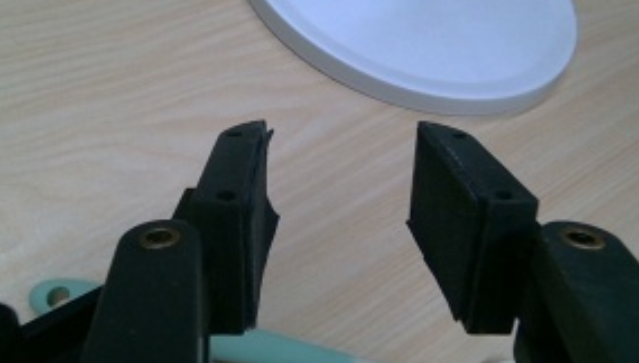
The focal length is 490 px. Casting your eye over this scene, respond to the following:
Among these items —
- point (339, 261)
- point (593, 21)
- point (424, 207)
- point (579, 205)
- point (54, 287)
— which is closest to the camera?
point (424, 207)

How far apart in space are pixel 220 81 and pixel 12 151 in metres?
0.088

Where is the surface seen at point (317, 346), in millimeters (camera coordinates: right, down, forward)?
(-1, 55, 166)

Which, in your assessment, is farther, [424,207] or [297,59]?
[297,59]

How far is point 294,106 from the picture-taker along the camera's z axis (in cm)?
22.3

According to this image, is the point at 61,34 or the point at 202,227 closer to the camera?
the point at 202,227

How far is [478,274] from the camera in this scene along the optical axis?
3.26 inches

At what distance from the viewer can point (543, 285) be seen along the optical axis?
0.236ft

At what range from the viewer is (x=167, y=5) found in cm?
23.6

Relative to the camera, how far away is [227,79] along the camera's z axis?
0.727 ft

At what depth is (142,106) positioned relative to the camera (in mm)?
203

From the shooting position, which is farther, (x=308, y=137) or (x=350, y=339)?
(x=308, y=137)

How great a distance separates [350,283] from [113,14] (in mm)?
165

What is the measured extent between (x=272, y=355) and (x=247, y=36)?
151mm

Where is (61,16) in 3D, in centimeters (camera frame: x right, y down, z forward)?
(-11.8, -7.6, 21.7)

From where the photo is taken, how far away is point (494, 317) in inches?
3.39

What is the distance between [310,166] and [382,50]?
7.6 cm

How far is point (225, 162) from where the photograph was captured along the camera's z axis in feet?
0.299

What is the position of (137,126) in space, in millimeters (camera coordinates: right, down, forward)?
(-75, -23, 197)

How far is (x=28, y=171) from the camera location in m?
0.177

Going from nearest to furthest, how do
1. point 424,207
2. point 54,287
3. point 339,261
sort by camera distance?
point 424,207 < point 54,287 < point 339,261

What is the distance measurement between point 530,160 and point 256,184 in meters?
0.191

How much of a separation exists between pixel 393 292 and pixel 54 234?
0.408 feet
